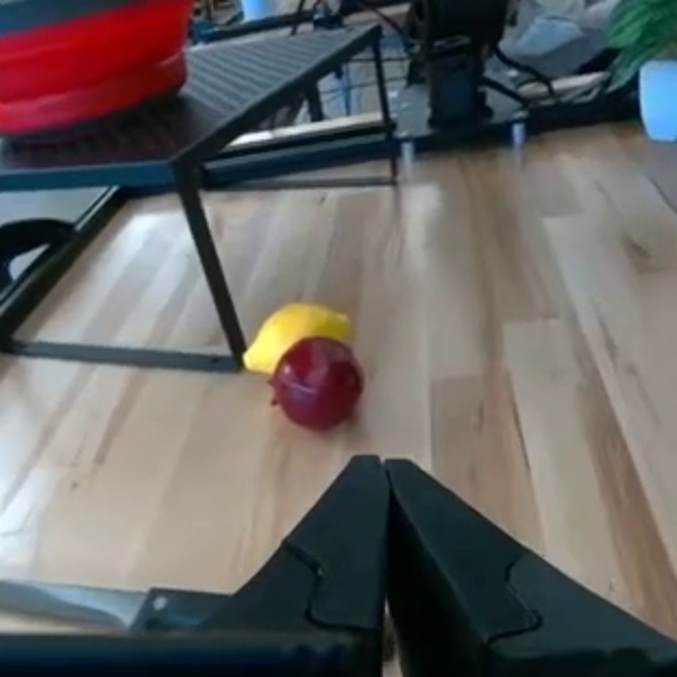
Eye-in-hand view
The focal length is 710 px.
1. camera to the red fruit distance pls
The red fruit sits about 357 millimetres away.
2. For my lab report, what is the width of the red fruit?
About 44 millimetres, judging by the image.
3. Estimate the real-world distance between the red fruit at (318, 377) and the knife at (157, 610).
136 millimetres or so.
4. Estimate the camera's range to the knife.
About 282 millimetres from the camera.
